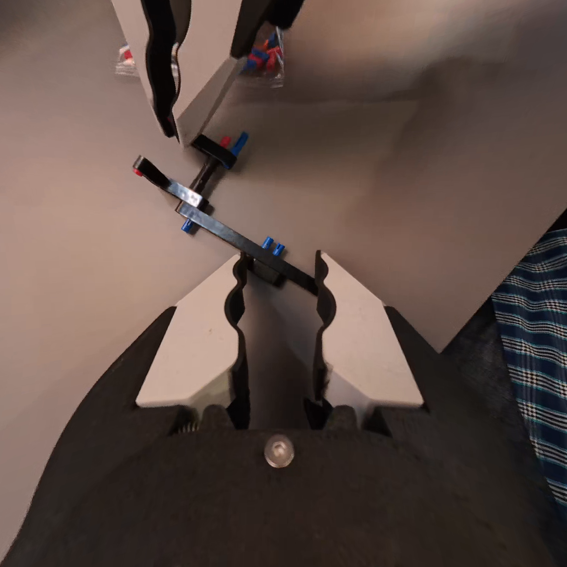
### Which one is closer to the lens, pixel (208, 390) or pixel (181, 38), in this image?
pixel (208, 390)

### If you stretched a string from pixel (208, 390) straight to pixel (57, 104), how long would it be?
22.0 cm

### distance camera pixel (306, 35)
17.0 cm

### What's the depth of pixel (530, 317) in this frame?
17.2 cm

